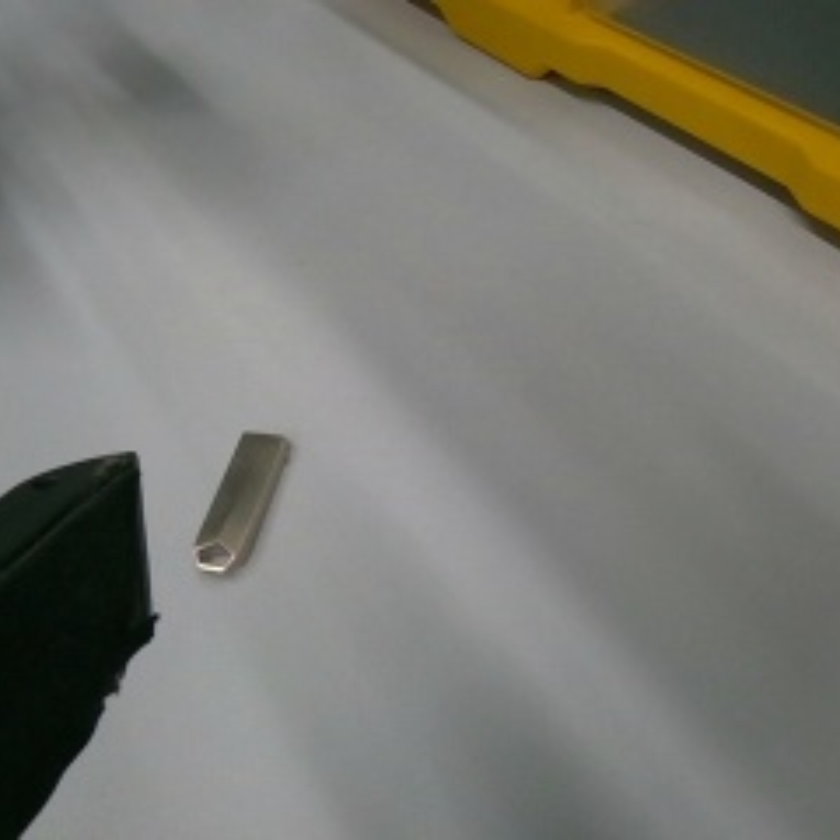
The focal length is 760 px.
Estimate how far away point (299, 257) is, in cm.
23.8
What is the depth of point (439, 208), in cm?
24.3
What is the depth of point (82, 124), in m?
0.30
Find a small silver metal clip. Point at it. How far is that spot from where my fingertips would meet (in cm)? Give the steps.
Where the fingertips would meet: pixel (499, 478), depth: about 11.2 cm
Small silver metal clip: pixel (253, 477), depth: about 18.7 cm
Ahead = object depth - fingertip depth = 18.7 - 11.2 = 7.5 cm
Right of the fingertips: about -5.4 cm
Down from the fingertips: about 0.5 cm
Straight-line distance = sqrt(ahead^2 + right^2 + down^2) = sqrt(7.5^2 + (-5.4)^2 + 0.5^2) = 9.3 cm
